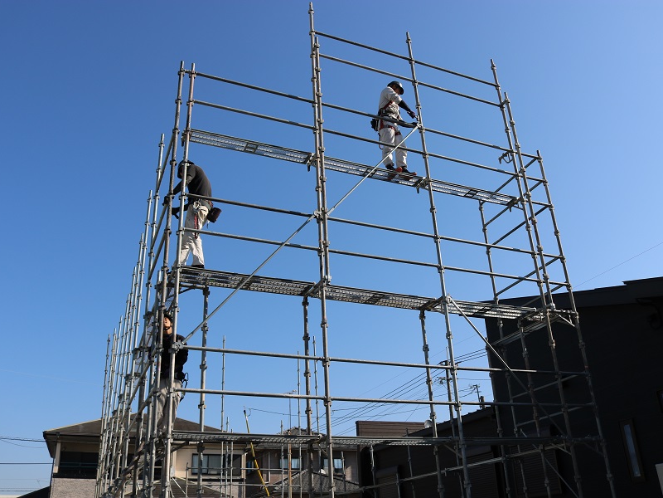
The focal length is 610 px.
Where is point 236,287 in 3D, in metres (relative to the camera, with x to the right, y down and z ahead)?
(-1.48, 0.60, 9.52)

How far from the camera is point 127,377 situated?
1249 centimetres

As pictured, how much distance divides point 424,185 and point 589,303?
13.7 feet

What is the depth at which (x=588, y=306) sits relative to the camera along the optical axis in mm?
12612

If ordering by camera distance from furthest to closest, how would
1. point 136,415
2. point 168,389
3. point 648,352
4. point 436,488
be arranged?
1. point 436,488
2. point 648,352
3. point 136,415
4. point 168,389

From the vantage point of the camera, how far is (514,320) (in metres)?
14.0

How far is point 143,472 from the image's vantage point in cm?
803

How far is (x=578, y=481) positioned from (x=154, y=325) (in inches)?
295

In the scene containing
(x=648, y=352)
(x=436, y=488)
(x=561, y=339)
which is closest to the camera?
(x=648, y=352)

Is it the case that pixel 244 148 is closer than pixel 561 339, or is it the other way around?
pixel 244 148

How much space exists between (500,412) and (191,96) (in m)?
10.4

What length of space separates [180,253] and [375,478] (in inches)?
547

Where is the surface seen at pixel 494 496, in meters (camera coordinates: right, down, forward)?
(3.95, 5.99, 14.82)

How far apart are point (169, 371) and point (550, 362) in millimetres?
9246

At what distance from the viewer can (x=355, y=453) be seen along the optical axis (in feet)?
107

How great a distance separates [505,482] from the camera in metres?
14.7

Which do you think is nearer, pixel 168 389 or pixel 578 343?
pixel 168 389

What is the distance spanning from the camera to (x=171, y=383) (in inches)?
308

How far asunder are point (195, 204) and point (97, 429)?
62.2 ft

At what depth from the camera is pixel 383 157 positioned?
39.8ft

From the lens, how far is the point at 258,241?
932 cm

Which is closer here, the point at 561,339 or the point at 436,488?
the point at 561,339

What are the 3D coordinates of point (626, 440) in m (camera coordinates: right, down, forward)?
(5.58, 3.62, 11.58)
